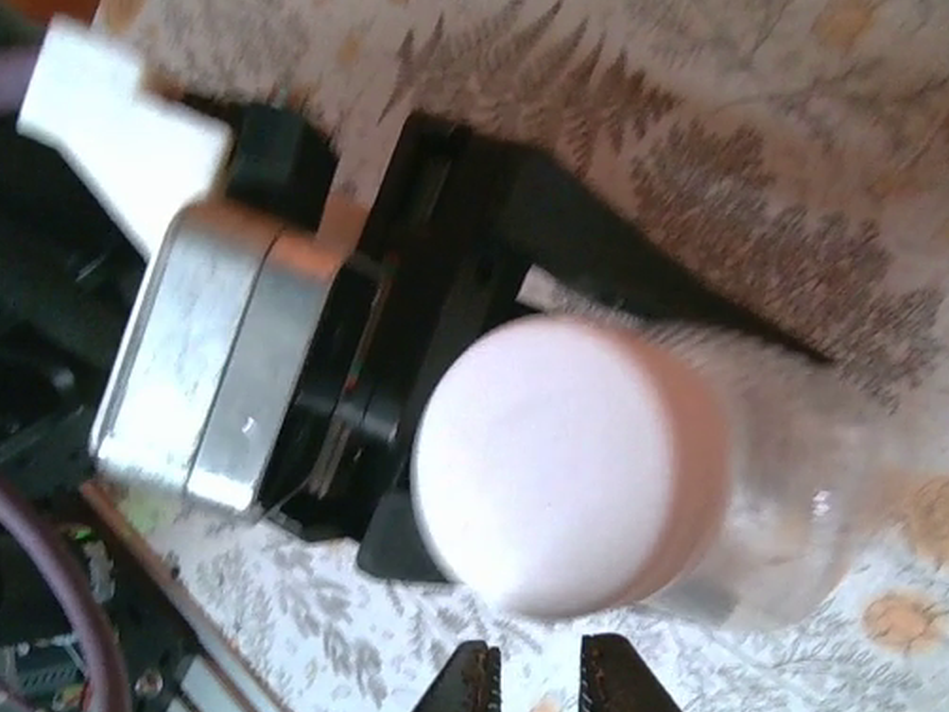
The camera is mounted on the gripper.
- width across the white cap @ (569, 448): 4.1 cm
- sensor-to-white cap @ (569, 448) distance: 8.9 cm
